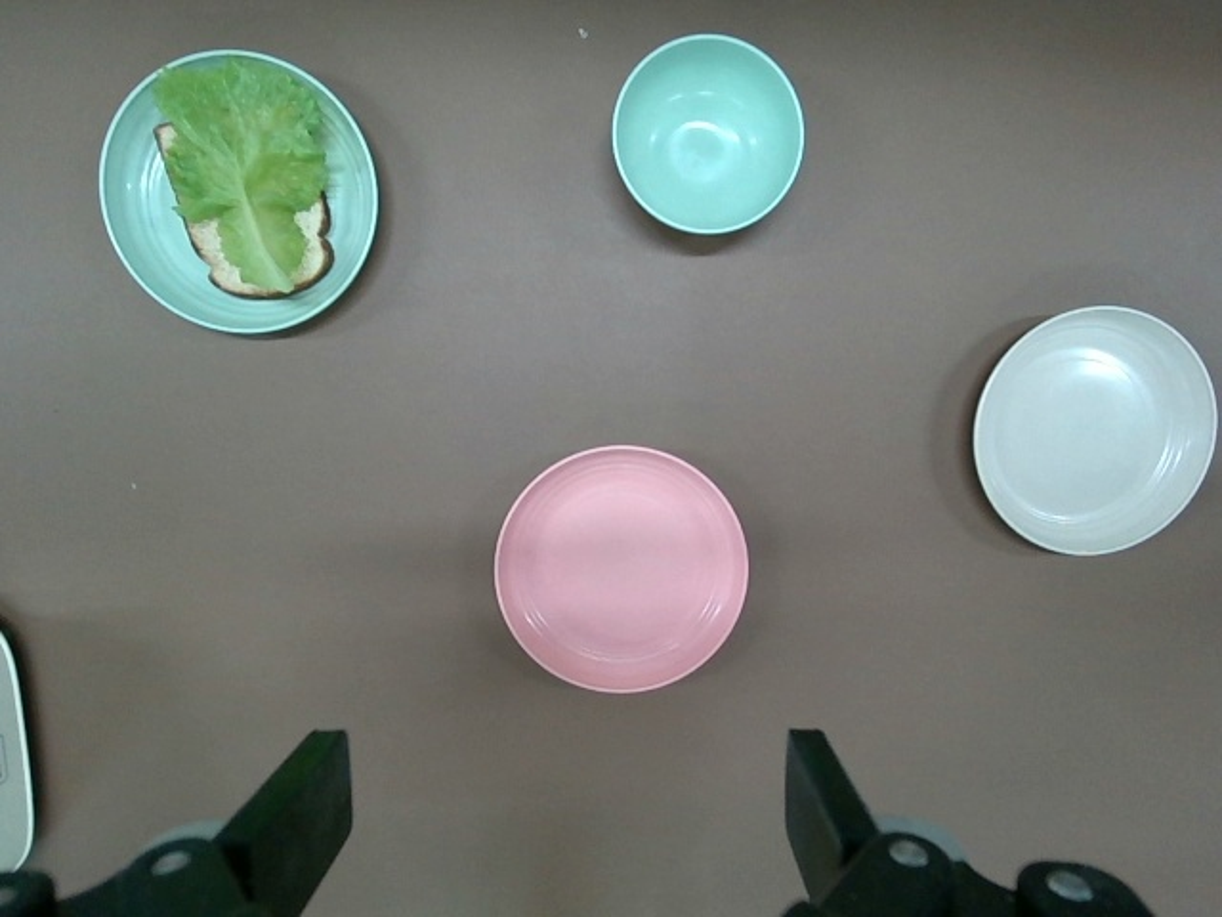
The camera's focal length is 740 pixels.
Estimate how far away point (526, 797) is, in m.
0.62
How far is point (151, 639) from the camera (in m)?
0.60
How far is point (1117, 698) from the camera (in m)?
0.63
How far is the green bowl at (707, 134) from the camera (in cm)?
52.5
